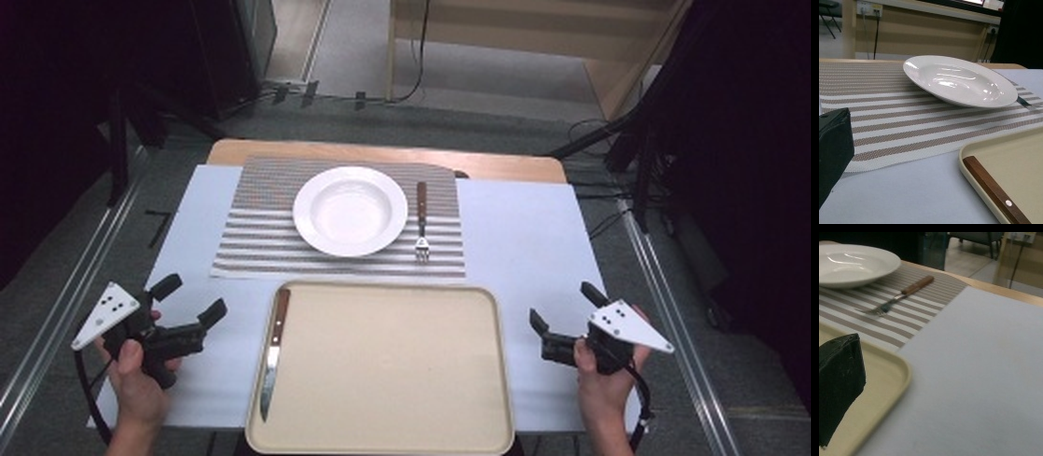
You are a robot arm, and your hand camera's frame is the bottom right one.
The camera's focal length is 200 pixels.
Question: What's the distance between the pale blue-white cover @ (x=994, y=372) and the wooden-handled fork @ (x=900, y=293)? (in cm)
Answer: 22.5 cm

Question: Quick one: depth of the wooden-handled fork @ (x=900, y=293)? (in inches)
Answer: 14.7 in

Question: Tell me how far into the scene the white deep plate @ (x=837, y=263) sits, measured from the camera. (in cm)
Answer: 44.8 cm

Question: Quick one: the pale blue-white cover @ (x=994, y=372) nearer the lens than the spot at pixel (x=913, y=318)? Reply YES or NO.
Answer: YES

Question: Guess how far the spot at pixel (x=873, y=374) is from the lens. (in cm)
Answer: 22.4 cm

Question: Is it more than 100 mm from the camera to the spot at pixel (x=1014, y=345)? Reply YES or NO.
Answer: YES

